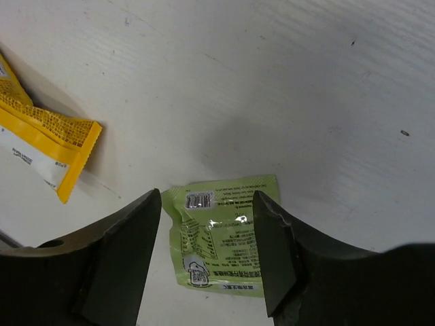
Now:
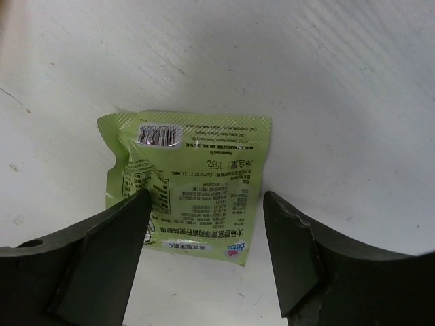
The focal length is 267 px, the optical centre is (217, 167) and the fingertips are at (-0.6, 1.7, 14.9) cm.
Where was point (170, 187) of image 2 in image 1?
[212, 237]
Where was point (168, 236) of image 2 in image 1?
[221, 279]
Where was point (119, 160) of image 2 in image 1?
[175, 221]
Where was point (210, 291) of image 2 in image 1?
out of view
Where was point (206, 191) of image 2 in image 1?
[239, 237]
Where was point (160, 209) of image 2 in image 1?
[209, 256]
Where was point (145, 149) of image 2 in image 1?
[192, 211]
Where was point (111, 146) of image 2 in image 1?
[168, 212]
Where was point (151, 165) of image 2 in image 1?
[197, 222]
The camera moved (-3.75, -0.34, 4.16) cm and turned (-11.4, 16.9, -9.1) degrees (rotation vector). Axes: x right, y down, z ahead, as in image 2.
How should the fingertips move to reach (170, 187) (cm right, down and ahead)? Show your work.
Match in image 1: (212, 237)
Lens distortion: small
With the camera's turn undone = (212, 237) rotated by (11.4, -16.9, 9.1) degrees = (125, 176)
Parallax in x = 125 − 170 = -45 px
Pixels from centre = 125 − 217 = -92 px
Depth = (focal length × move right − pixels from centre × move ahead) ÷ parallax = (267 × (-3.75) − (-92) × 4.16) ÷ (-45) = (-1001.25 − (-382.72)) ÷ (-45) = -618.53 ÷ (-45) = 13.7 cm
Right of the camera = (x − centre x) × depth ÷ focal length = (170 − 217) × 13.7 ÷ 267 = -2.4 cm
Down from the camera = (y − centre y) × depth ÷ focal length = (187 − 167) × 13.7 ÷ 267 = 1.0 cm
Offset = (right, down, depth) − fingertips = (-2.4, 1.0, 13.7) − (-0.6, 1.7, 14.9) = (-1.8, -0.7, -1.2) cm
Between the fingers? maybe
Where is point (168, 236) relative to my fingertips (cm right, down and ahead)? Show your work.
Match in image 1: (221, 279)
Lens distortion: small
With the camera's turn undone = (221, 279) rotated by (11.4, -16.9, 9.1) degrees = (129, 217)
Parallax in x = 129 − 168 = -39 px
Pixels from centre = 129 − 217 = -88 px
Depth = (focal length × move right − pixels from centre × move ahead) ÷ parallax = (267 × (-3.75) − (-88) × 4.16) ÷ (-39) = (-1001.25 − (-366.08)) ÷ (-39) = -635.17 ÷ (-39) = 16.3 cm
Right of the camera = (x − centre x) × depth ÷ focal length = (168 − 217) × 16.3 ÷ 267 = -3.0 cm
Down from the camera = (y − centre y) × depth ÷ focal length = (236 − 167) × 16.3 ÷ 267 = 4.2 cm
Offset = (right, down, depth) − fingertips = (-3.0, 4.2, 16.3) − (-0.6, 1.7, 14.9) = (-2.4, 2.5, 1.4) cm
Between the fingers? no
